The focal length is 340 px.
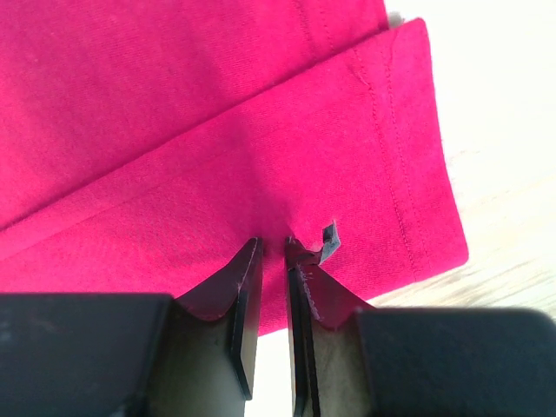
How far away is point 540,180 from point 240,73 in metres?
0.14

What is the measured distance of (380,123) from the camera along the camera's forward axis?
131 mm

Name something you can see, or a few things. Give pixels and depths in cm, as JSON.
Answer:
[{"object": "crimson t-shirt", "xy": [217, 113], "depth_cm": 12.3}]

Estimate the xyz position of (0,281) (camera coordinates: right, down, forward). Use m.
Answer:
(-0.120, 0.032, 0.145)

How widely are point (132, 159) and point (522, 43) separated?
150mm

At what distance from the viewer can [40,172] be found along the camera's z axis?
0.416ft

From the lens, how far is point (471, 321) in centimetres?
3.4

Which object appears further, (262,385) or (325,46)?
(262,385)

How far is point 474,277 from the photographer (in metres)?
0.18

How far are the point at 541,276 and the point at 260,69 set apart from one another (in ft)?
0.61

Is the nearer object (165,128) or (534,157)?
(165,128)

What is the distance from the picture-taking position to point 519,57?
0.13m

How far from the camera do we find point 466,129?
0.451 ft

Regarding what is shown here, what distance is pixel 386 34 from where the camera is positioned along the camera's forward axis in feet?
0.38

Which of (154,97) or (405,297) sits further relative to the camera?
(405,297)

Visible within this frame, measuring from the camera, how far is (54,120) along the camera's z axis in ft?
0.39

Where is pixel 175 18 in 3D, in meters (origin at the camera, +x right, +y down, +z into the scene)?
(-0.033, -0.061, 0.108)

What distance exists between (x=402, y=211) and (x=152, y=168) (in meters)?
0.11
